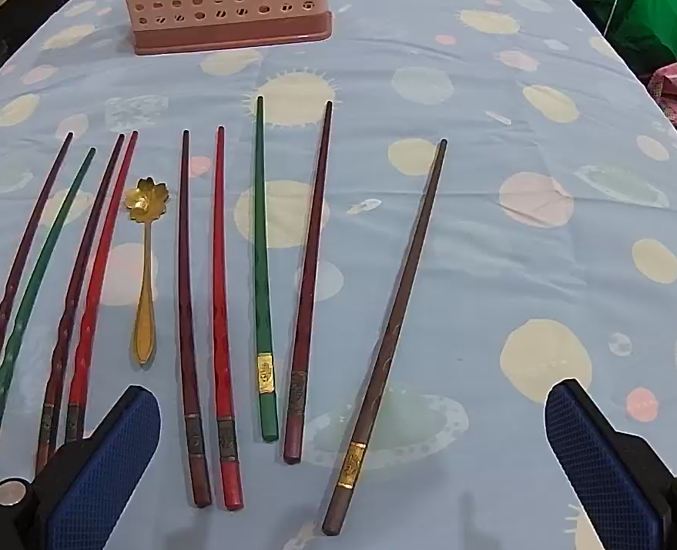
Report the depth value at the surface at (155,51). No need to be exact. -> Estimated at 0.39 meters.
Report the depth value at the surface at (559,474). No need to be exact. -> Estimated at 0.18 meters.
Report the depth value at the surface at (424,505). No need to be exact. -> Estimated at 0.18 meters.
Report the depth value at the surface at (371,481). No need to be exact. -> Estimated at 0.19 meters.
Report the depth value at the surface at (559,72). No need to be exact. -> Estimated at 0.37 meters.
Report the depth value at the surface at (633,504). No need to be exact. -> Estimated at 0.07 meters.
